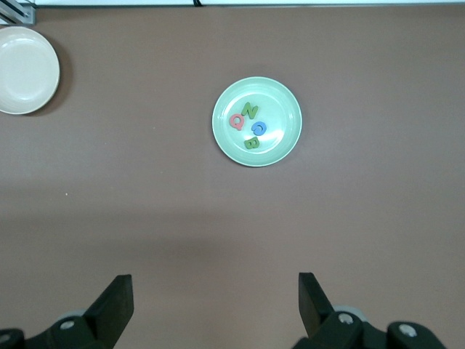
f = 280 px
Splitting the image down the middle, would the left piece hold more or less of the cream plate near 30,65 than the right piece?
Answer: More.
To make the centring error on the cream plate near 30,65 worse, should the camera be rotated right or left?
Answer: Right.
